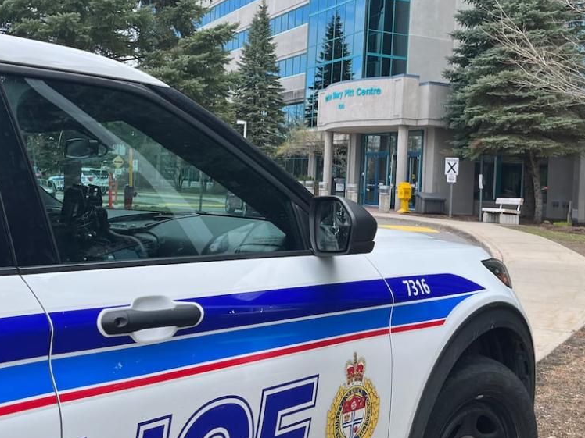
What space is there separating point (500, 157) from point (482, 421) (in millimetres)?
30272

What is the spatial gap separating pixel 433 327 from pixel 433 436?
41cm

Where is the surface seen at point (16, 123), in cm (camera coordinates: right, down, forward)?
(-68, -23, 169)

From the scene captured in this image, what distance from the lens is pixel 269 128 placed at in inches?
1732

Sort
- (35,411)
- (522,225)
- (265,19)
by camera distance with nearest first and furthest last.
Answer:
1. (35,411)
2. (522,225)
3. (265,19)

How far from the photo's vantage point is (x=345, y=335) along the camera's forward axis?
2286 millimetres

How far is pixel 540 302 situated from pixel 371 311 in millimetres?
6726

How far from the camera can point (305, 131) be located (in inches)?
1622

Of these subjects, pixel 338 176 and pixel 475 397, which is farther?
pixel 338 176

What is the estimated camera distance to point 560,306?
27.3 feet

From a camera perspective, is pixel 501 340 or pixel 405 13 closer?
pixel 501 340

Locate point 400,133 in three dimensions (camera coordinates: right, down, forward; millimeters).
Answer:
(4585, -3659, 30133)

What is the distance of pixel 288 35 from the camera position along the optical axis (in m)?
45.6

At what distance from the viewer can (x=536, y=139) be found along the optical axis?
24.5 m

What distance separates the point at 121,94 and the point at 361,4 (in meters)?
36.9

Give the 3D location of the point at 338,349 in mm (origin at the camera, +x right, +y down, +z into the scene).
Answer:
(142, 407, 2261)

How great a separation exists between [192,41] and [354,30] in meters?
22.7

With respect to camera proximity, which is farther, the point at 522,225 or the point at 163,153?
the point at 522,225

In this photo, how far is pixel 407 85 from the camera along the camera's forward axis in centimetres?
2937

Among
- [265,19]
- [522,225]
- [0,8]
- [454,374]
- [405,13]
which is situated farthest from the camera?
[265,19]

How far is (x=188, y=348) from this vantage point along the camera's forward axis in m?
1.82

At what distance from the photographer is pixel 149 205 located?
216cm

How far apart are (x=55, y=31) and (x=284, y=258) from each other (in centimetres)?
1335
